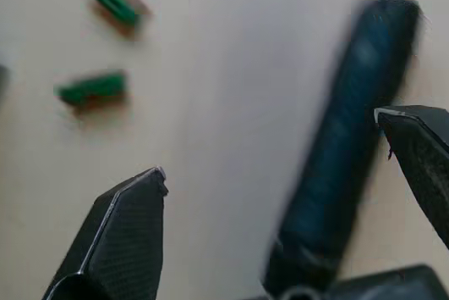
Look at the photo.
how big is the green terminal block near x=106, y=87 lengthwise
around 1.8 in

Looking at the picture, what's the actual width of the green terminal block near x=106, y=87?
around 0.7 in

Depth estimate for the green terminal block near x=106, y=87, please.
around 8.2 in

